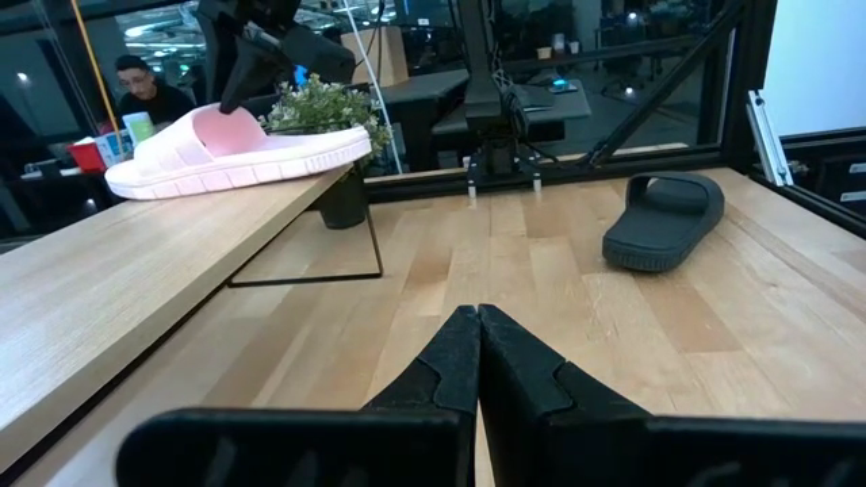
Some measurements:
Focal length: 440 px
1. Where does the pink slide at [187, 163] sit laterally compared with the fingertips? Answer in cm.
left: 22.6
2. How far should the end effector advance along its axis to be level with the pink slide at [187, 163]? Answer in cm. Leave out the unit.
28.0
